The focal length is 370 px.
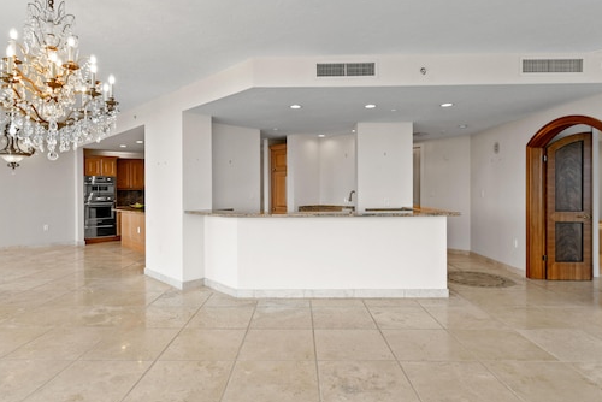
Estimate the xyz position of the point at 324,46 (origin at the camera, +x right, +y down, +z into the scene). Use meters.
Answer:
(0.22, -1.51, 3.63)

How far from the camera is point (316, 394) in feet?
7.82

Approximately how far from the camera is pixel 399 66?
12.9 ft

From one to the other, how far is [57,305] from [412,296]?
4325 mm

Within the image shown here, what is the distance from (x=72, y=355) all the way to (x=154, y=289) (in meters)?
2.12

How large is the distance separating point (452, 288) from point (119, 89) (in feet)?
17.4

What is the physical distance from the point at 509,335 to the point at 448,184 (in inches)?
196

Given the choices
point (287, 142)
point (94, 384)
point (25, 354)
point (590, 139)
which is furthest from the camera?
point (287, 142)

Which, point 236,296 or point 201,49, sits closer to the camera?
point 201,49

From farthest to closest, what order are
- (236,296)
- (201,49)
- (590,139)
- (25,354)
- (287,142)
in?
(287,142), (590,139), (236,296), (201,49), (25,354)

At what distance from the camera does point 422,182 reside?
28.1ft

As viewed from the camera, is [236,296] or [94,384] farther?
[236,296]

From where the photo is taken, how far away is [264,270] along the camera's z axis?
469cm

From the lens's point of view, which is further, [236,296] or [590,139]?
[590,139]

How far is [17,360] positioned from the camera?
2809mm

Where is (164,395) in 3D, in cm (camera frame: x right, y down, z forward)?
(-89, 126, 233)

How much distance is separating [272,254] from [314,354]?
186cm

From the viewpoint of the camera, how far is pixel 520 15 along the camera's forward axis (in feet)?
10.1

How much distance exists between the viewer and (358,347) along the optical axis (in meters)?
3.15

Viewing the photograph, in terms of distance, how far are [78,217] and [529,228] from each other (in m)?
9.81

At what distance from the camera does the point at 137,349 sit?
3031 millimetres

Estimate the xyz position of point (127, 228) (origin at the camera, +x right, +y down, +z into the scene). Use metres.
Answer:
(-4.18, 0.65, 8.66)

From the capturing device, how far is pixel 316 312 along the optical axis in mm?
4094
